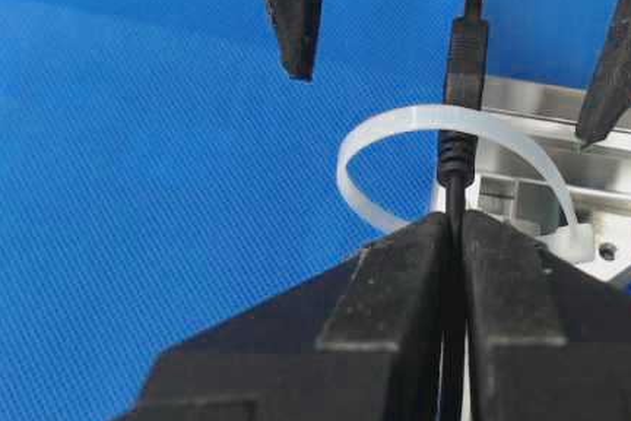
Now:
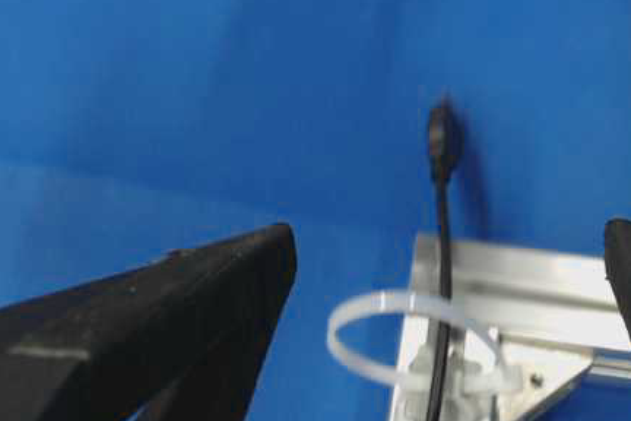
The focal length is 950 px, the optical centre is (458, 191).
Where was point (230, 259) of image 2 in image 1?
on the gripper
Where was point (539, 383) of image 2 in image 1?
[611, 254]
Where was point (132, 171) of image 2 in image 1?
[102, 0]
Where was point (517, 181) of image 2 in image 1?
[577, 24]
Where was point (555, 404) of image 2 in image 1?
[626, 287]
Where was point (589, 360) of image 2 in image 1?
out of view
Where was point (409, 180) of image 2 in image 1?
[444, 19]
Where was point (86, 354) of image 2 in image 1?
on the gripper
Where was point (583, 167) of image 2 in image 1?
out of view
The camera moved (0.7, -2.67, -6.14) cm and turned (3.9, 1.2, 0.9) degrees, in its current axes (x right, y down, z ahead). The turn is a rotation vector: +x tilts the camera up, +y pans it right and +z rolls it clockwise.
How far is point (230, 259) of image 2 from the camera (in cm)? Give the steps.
Match in image 1: it moves with the camera, so can't triangulate
Estimated depth ≈ 12.7 cm
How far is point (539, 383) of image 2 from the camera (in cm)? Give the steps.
Match in image 1: (611, 254)
Lens distortion: small
Corrected for the turn = (611, 254) rotated by (-3.9, -1.2, -0.9) degrees = (593, 317)
Disparity in y = 317 - 383 = -66 px
Pixels from centre = 317 - 191 = 126 px
Depth = (focal length · move down - pixels from centre · move ahead) / disparity = (950 · (-2.67) - 126 · (-6.14)) / (-66) = (-2536.5 - (-773.64)) / (-66) = -1762.86 / (-66) = 26.7 cm
